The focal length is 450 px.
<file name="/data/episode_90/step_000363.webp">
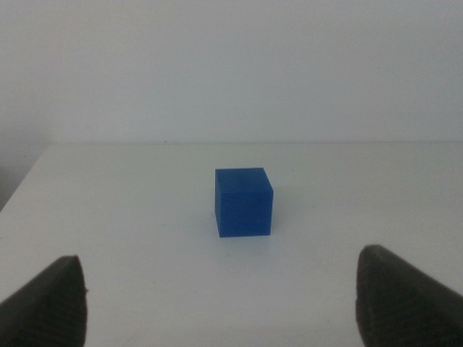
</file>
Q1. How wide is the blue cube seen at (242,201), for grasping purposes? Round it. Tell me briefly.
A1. Just about 5 centimeters.

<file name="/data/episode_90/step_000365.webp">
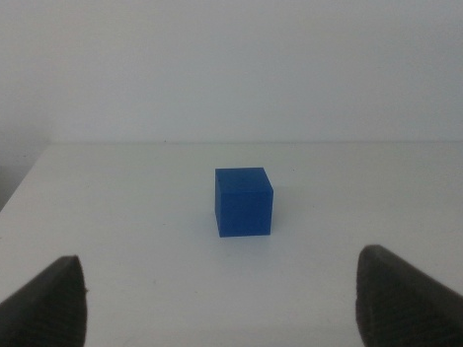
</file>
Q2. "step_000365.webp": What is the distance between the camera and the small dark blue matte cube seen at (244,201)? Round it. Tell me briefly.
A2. Looks like 42 centimeters.

